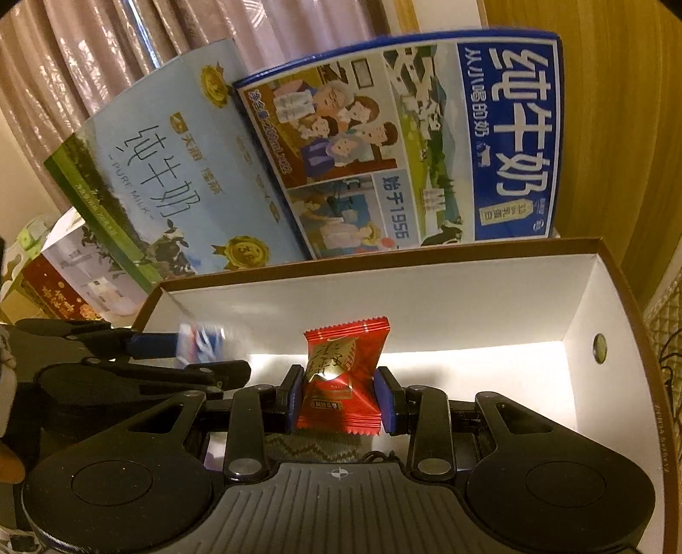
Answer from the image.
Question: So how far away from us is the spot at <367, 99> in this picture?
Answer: 234 mm from the camera.

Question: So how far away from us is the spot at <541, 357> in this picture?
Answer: 224 mm from the camera.

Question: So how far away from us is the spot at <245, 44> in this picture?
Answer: 869 mm from the camera.

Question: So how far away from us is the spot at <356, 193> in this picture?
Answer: 304 mm from the camera.

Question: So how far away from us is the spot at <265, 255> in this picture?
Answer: 320 mm from the camera.

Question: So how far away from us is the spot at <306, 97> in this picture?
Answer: 238 mm from the camera.

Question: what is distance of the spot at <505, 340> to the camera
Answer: Around 235 mm.

